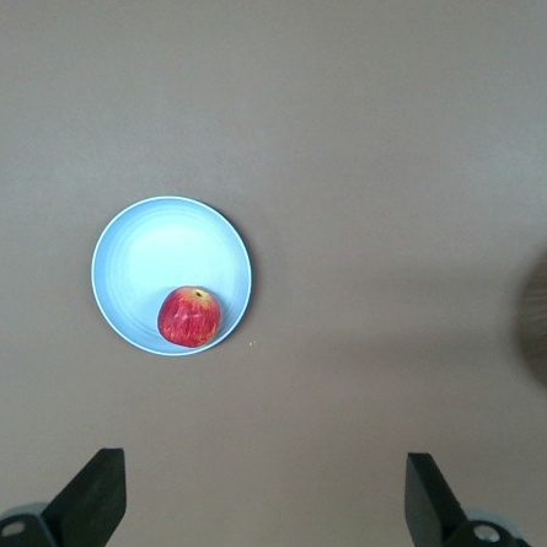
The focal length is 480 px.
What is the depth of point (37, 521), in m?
0.11
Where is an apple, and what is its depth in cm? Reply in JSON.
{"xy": [189, 317], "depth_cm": 55.5}
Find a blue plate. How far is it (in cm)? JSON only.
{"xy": [164, 246], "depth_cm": 60.0}
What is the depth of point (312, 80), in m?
0.57
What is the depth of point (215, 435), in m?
0.65
